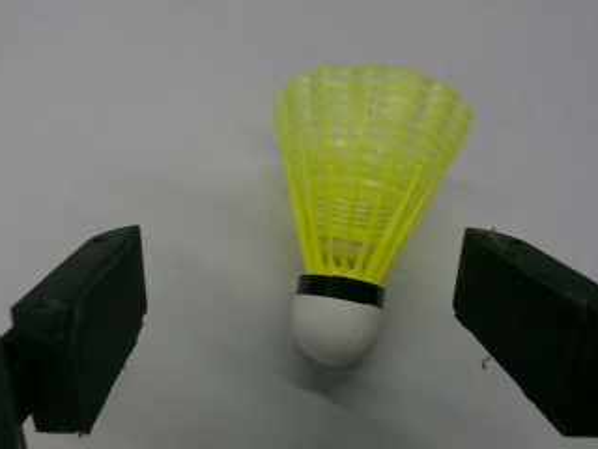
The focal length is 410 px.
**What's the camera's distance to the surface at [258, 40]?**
Roughly 0.212 meters.

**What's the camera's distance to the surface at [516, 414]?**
Roughly 0.129 meters.

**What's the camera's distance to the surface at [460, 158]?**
Roughly 0.181 meters.

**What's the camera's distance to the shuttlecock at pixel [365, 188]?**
Roughly 0.117 meters.

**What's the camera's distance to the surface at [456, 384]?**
Roughly 0.132 meters.

